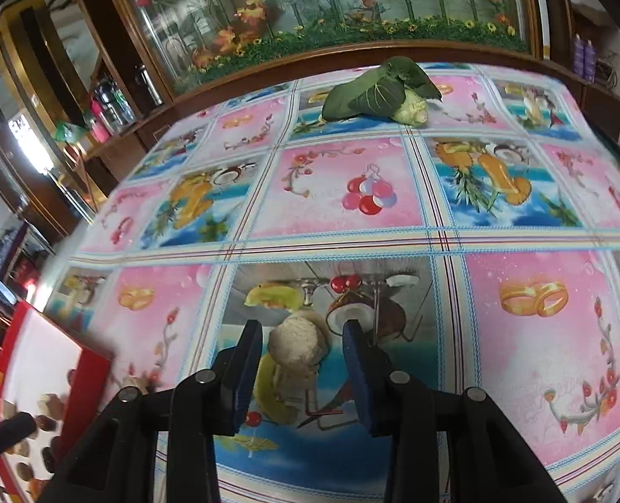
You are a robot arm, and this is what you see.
| depth order the spot at (150, 402) vs the spot at (108, 292) - farther | spot at (108, 292) |
| measured depth of the spot at (281, 176) (m) | 0.233 |
| foreground pick, the spot at (221, 57) vs the spot at (120, 198) | spot at (120, 198) |
| the spot at (281, 176) → the spot at (520, 208) length (m) | 0.202 |
